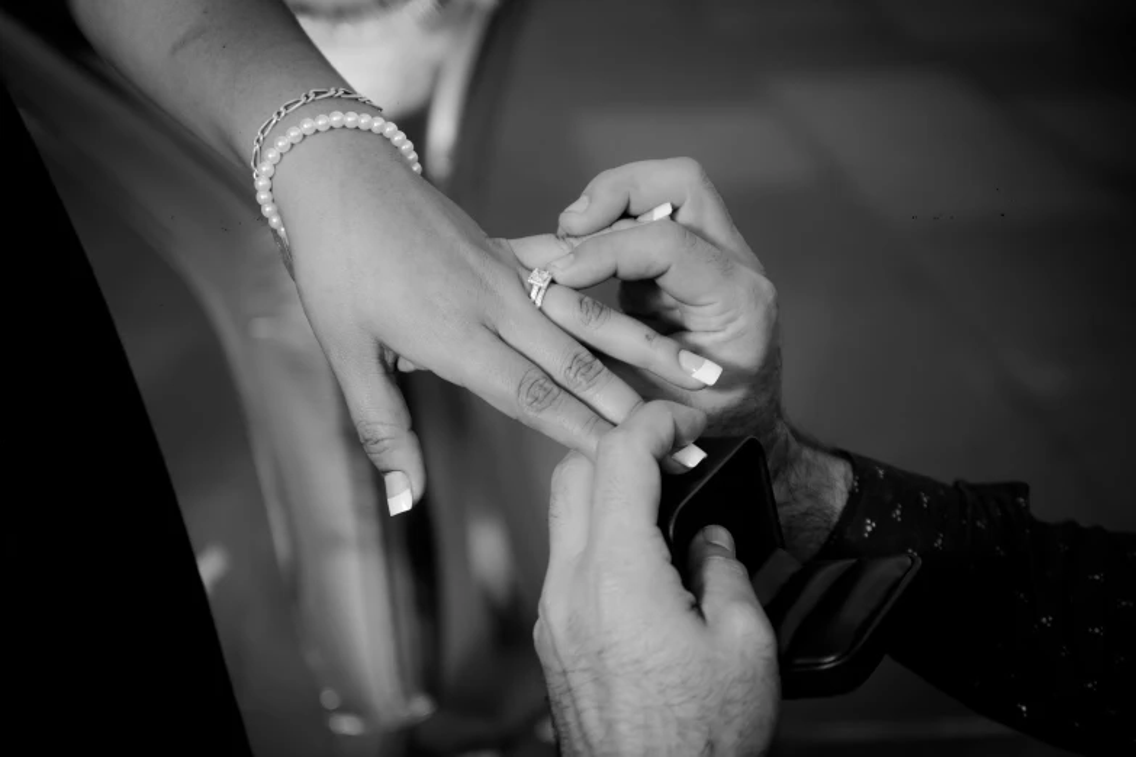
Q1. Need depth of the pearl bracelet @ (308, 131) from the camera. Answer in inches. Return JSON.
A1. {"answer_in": 19.8}

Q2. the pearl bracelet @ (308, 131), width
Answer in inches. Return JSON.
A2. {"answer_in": 2.4}

